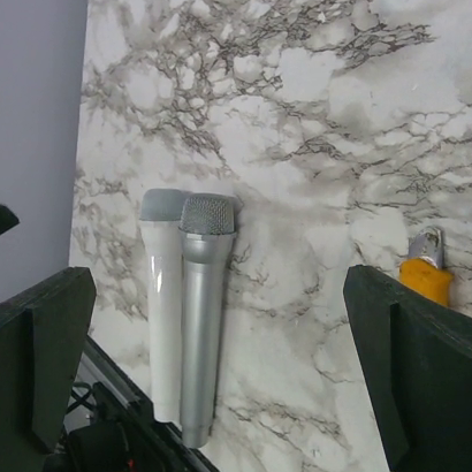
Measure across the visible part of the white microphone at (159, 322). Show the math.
Real span ≈ 23.2 cm
Edges: (156, 419), (164, 189)
Span in the image = sqrt((164 - 156)^2 + (419 - 189)^2) = 230 px
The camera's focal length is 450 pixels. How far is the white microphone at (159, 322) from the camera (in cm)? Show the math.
Distance = focal length * real span / span in the image = 450 * 23.2 / 230 = 45.4 cm
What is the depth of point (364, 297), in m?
0.128
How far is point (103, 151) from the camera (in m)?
0.616
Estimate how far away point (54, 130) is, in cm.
70.4
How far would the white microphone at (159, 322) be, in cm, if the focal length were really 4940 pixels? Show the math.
Distance = focal length * real span / span in the image = 4940 * 23.2 / 230 = 498.3 cm
